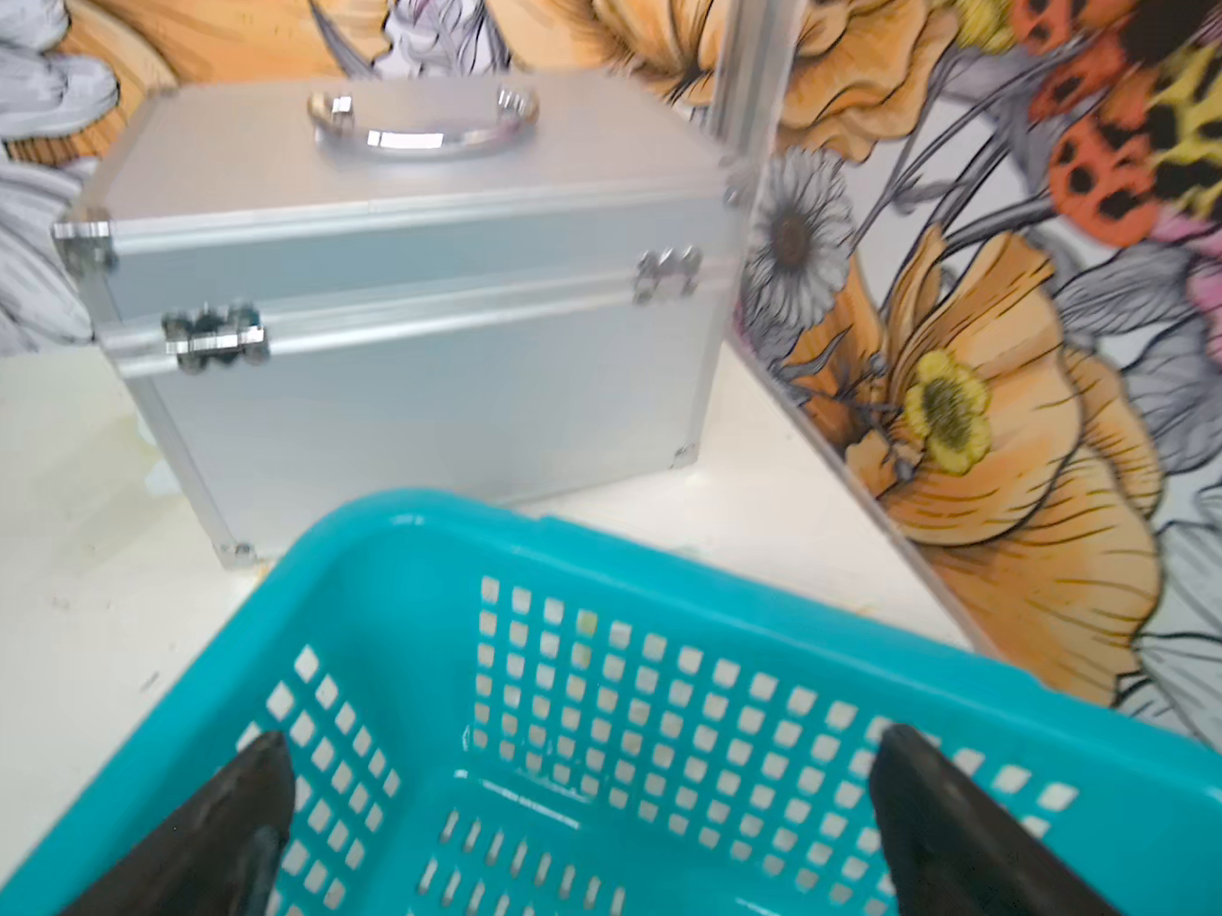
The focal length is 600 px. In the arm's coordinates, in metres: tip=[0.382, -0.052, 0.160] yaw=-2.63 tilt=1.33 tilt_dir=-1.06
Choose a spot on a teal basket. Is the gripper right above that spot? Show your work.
Teal basket: pixel (676, 595)
Spot straight below the gripper: below the image
Gap right in the image ~ 0.027 m
Gap up in the image ~ 0.064 m
Image right, in the arm's axes = (cos(yaw), sin(yaw)) = (cos(-2.63), sin(-2.63)) = (-0.872, -0.490)
Image up, in the arm's axes = (-sin(yaw), cos(yaw)) = (0.490, -0.872)
Move = gap right * image right + gap up * image up = 0.027 * (-0.872, -0.490) + 0.064 * (0.490, -0.872) = (0.008, -0.069) m
Goal = tip + move = (0.382, -0.052) + (0.008, -0.069) = (0.390, -0.121) m
Length of the move = sqrt(0.008**2 + (-0.069)**2) = 0.069 m
Lined up (within 0.02 m)? 0.069 >= 0.02, so no
